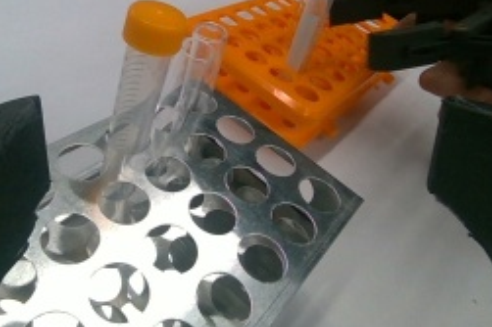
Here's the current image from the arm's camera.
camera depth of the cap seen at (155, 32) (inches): 5.5
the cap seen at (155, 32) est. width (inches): 0.8
